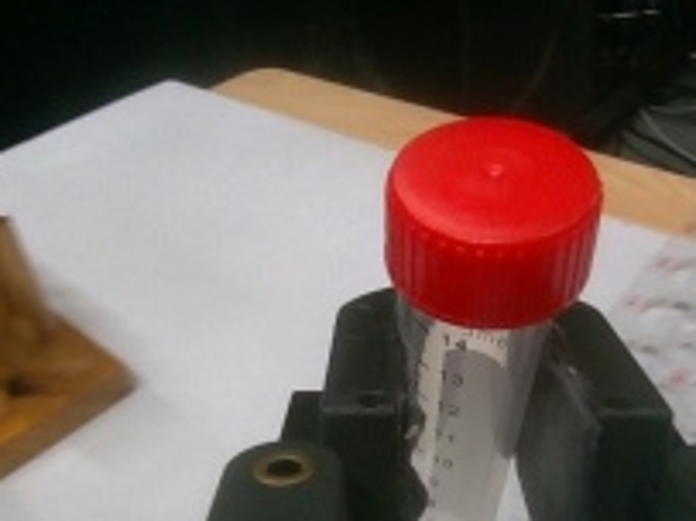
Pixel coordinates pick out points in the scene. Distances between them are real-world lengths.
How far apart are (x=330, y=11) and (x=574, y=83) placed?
52.2cm

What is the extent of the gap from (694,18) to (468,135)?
2116mm

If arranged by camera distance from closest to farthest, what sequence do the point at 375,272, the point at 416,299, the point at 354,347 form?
the point at 416,299 → the point at 354,347 → the point at 375,272

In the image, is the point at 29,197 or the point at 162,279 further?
the point at 29,197

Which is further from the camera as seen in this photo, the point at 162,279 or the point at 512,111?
the point at 512,111

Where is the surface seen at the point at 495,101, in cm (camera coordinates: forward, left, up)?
(160.4, -31.8, 33.9)

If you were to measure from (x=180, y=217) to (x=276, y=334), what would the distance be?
129 millimetres

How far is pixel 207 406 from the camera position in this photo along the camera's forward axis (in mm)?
308

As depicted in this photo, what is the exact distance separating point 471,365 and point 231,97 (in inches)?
23.46

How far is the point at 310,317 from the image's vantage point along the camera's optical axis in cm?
34.9

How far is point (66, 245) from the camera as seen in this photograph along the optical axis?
16.86 inches

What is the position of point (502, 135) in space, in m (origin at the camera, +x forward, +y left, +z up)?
(0.064, -0.013, 0.011)

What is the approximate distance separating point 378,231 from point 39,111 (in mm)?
959

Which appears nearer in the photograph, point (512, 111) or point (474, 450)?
point (474, 450)

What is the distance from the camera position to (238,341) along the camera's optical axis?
341 mm

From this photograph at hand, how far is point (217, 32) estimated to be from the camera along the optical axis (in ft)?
4.800

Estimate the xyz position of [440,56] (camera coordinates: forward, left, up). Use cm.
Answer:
(161.0, -20.0, 43.2)

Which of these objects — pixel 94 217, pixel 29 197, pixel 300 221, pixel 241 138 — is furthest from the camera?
pixel 241 138

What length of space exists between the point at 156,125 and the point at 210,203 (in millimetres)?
134

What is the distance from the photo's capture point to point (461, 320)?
60mm

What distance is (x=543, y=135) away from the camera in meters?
0.064

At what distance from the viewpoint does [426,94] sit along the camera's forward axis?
1.670 meters

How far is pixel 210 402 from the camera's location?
1.015ft
